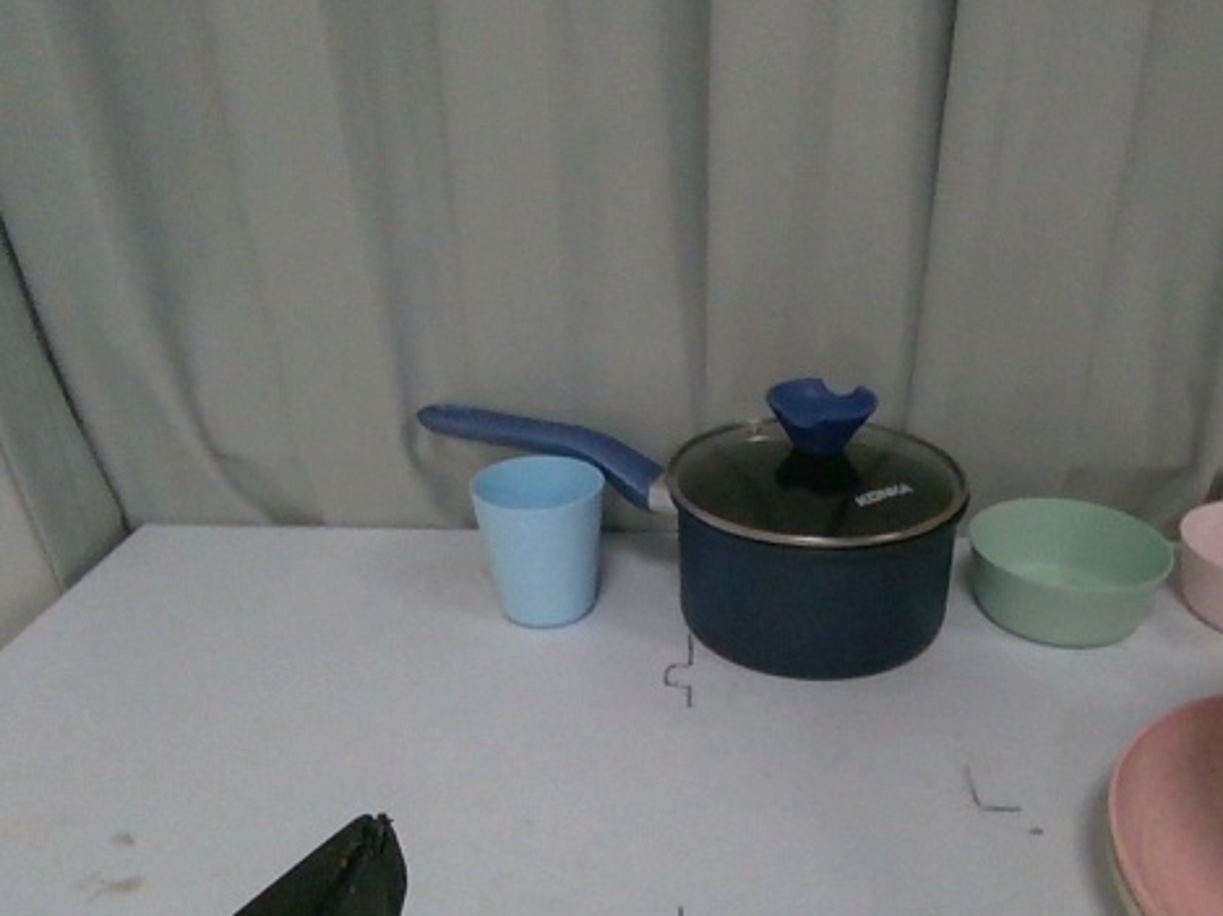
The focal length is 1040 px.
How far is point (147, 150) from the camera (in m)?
0.567
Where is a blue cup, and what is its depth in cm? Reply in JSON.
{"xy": [556, 591], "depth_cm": 60.9}
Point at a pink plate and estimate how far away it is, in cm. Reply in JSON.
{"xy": [1221, 763], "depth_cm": 47.5}
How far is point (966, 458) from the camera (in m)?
0.668
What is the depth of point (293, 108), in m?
0.546
